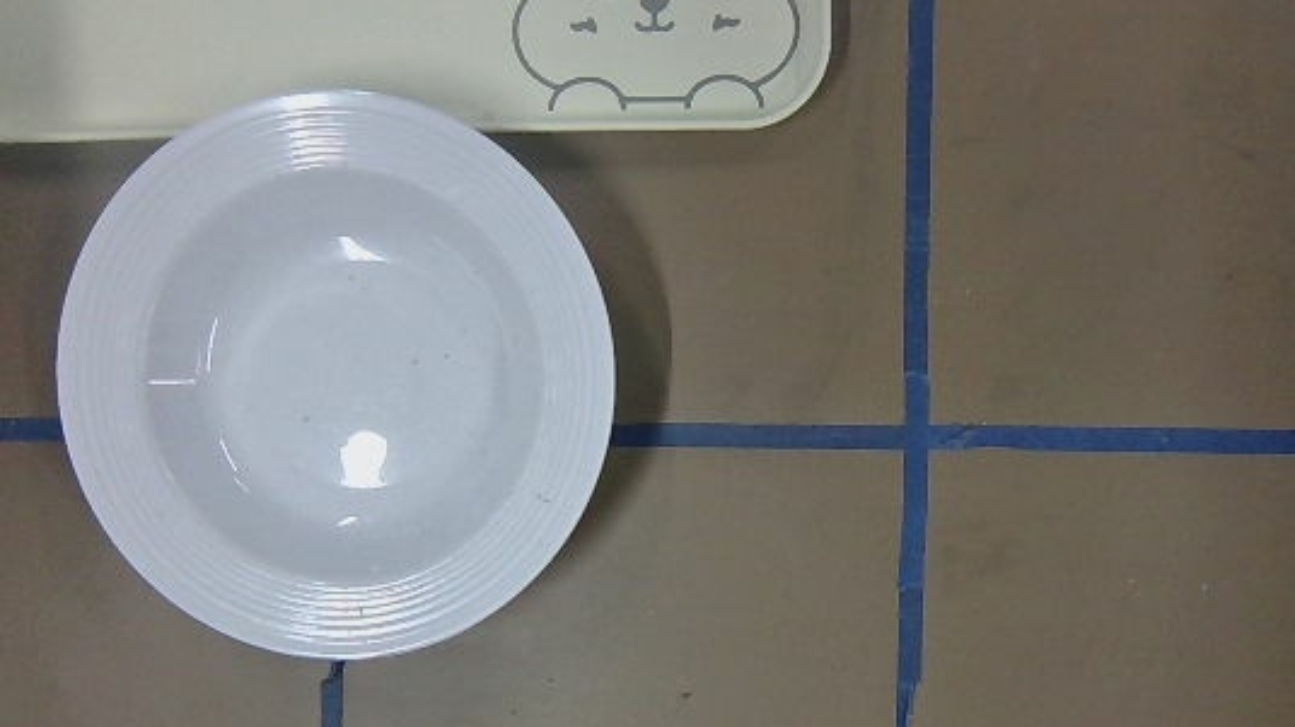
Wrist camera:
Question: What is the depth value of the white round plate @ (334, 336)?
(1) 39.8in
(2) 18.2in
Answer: 2

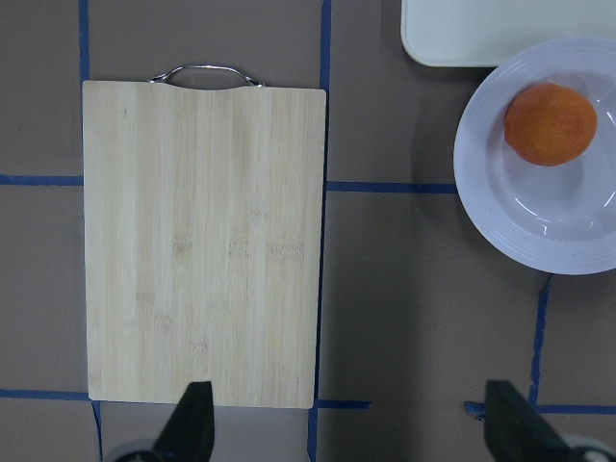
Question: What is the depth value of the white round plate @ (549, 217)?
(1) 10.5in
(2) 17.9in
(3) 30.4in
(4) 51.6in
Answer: 2

